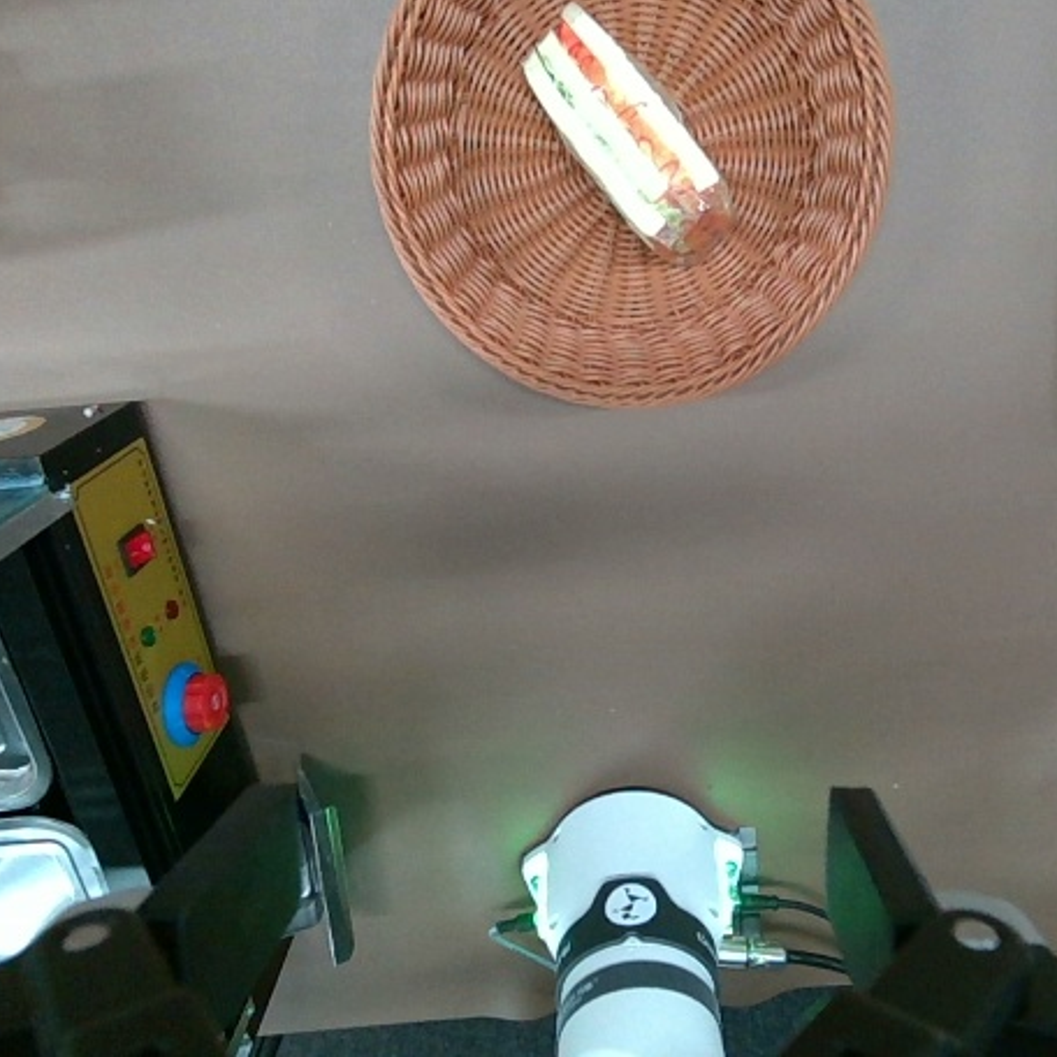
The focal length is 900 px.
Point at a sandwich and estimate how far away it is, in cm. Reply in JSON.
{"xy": [624, 130], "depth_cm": 45.6}
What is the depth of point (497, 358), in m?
0.548
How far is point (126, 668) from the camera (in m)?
0.560
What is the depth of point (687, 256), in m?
0.569
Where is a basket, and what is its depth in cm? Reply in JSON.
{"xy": [490, 246], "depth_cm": 56.4}
